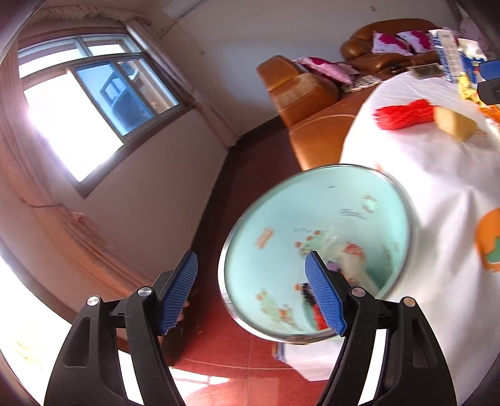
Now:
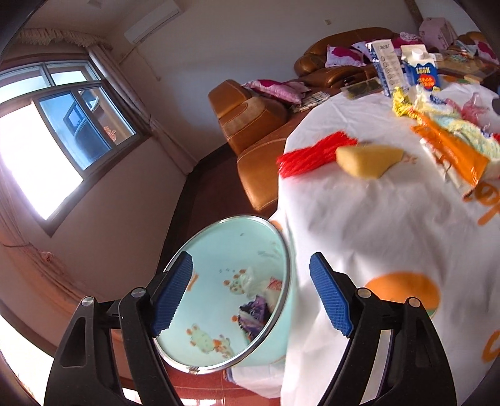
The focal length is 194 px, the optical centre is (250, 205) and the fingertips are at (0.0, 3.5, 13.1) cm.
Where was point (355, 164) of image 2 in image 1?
[452, 122]
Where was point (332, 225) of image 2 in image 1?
[446, 168]
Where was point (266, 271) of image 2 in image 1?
[344, 234]
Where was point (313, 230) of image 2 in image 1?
[430, 171]
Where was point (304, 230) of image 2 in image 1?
[421, 171]
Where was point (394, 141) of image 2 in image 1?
[467, 116]
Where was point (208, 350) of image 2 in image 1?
[276, 320]
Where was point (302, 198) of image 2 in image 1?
[407, 147]
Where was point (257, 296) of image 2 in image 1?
[329, 261]
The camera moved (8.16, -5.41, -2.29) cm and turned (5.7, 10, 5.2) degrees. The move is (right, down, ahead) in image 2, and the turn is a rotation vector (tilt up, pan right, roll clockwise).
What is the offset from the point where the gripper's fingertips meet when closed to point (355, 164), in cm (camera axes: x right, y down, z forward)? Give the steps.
Same point in image 1: (452, 122)
Lens distortion: too large to triangulate
Depth ≈ 16.4 cm
Right of the camera ≈ 10.1 cm
Down from the camera ≈ -4.0 cm
Offset = (right, down, depth) − fingertips = (10.1, -4.0, 16.4) − (0.0, 3.5, 13.1) = (10.1, -7.5, 3.3) cm
Between the fingers? no
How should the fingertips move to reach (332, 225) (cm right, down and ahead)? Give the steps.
Same point in image 1: (446, 168)
Lens distortion: too large to triangulate
Depth ≈ 15.8 cm
Right of the camera ≈ 7.2 cm
Down from the camera ≈ 1.8 cm
Offset = (right, down, depth) − fingertips = (7.2, 1.8, 15.8) − (0.0, 3.5, 13.1) = (7.2, -1.7, 2.7) cm
Between the fingers? no
